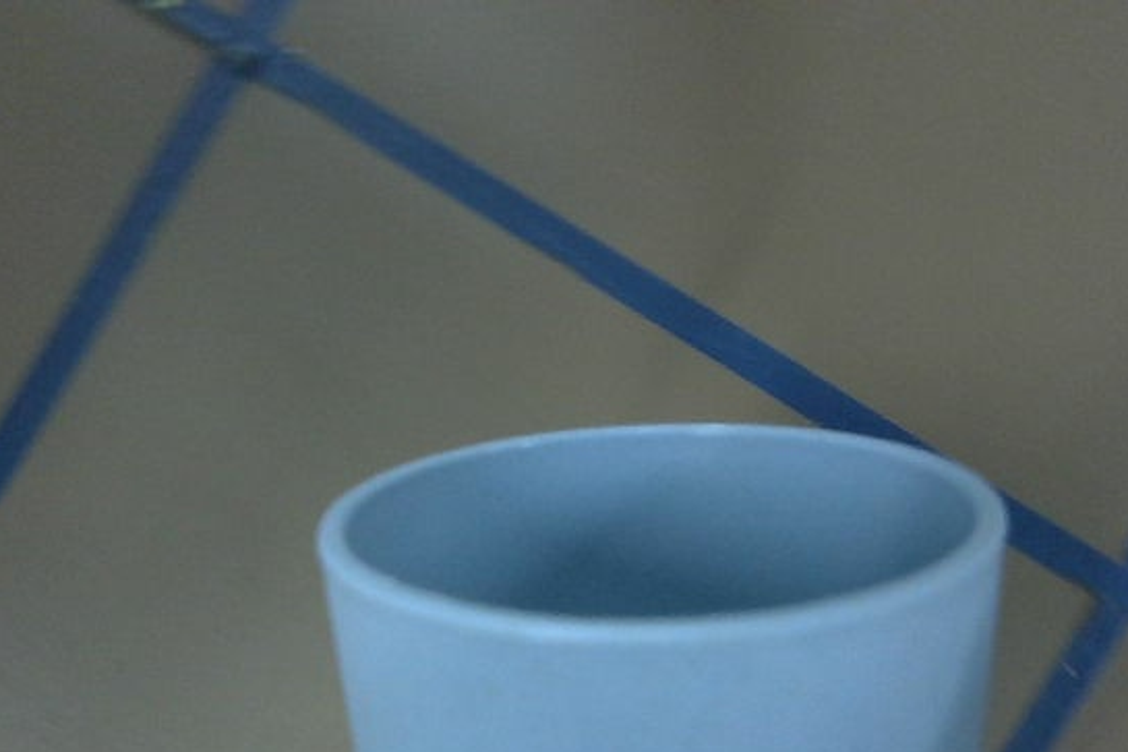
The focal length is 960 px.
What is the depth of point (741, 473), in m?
0.18
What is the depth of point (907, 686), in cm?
12.6
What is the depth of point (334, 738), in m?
0.23
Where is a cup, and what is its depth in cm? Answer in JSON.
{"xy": [665, 668], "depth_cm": 11.2}
